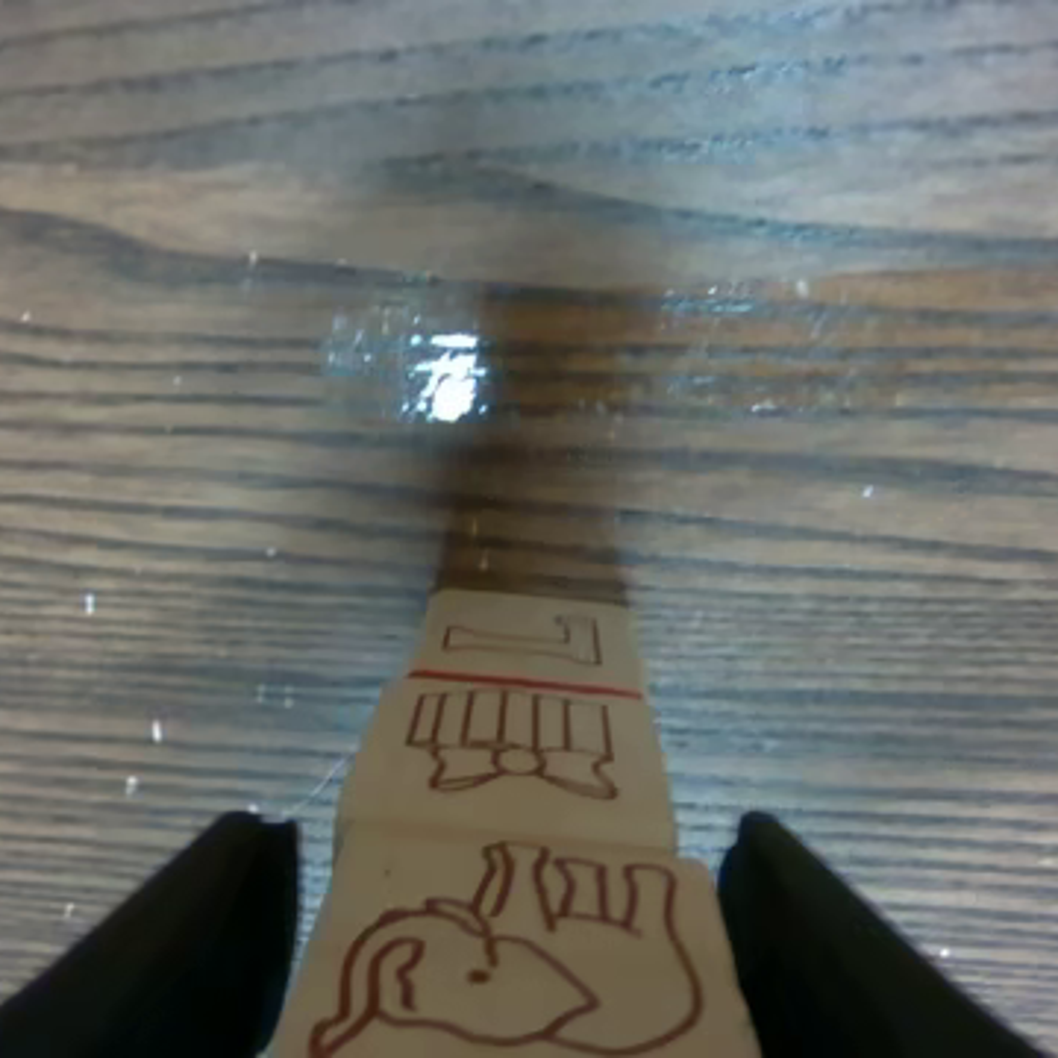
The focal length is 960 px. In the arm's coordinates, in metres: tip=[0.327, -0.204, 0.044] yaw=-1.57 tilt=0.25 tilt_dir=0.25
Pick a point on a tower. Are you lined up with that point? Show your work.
Tower: at (518, 794)
Spot straight below the gripper: (490, 682)
Offset right in the picture ≈ 0.005 m
Offset up in the picture ≈ 0.012 m, ignoring height (the point only appears below the landing spot because of the viewpoint)
Picture right, in the arm's axes = (cos(yaw), sin(yaw)) = (cos(-1.57), sin(-1.57)) = (0.001, -1.000)
Picture up, in the arm's axes = (-sin(yaw), cos(yaw)) = (1.000, 0.001)
Move = offset right × picture right + offset up × picture up = 0.005 × (0.001, -1.000) + 0.012 × (1.000, 0.001) = (0.012, -0.005) m
New position = tip + move = (0.327, -0.204) + (0.012, -0.005) = (0.339, -0.209) m
Length of the move = √(0.012² + (-0.005)²) = 0.013 m
Lined up (within 0.02 m)? 0.013 < 0.02, so yes
